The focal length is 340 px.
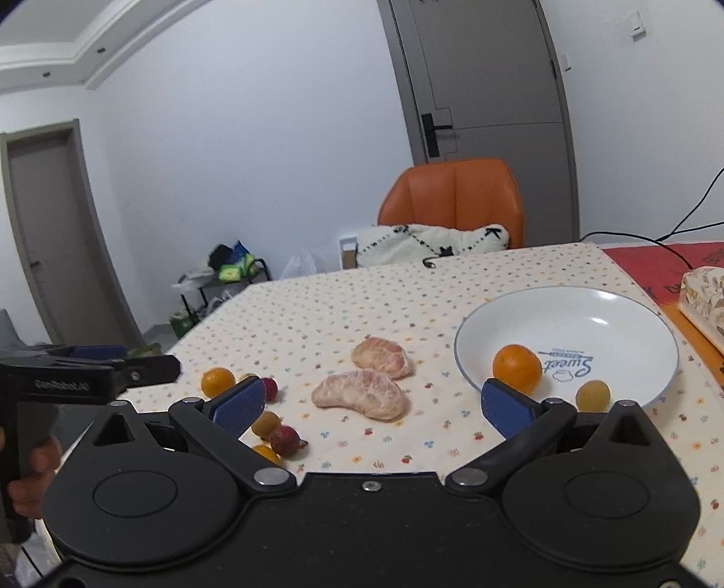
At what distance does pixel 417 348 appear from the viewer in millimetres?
364

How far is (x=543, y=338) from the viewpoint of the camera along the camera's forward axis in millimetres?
313

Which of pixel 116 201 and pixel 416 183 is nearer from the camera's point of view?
pixel 416 183

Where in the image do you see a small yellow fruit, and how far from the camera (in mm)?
(592, 395), 203 mm

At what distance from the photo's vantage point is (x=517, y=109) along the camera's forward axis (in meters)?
1.436

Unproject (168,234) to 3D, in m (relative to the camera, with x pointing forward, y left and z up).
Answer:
(2.135, 1.498, 0.479)

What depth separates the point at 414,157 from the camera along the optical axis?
1.658m

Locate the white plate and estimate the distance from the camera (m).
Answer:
[634, 312], 0.262 m

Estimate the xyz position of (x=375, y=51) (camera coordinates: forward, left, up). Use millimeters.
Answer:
(1447, -19, 1313)

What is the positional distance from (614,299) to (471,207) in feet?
2.452

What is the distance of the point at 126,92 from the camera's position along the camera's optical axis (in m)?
1.693

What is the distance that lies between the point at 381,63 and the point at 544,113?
2.948 feet

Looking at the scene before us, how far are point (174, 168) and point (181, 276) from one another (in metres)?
0.808

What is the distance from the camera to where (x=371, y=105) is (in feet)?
5.211

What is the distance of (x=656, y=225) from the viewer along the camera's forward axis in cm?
84.5

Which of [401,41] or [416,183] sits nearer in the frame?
[416,183]

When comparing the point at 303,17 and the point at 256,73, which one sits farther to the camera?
the point at 256,73

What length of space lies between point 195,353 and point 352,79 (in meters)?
1.668

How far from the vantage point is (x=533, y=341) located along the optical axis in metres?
0.312
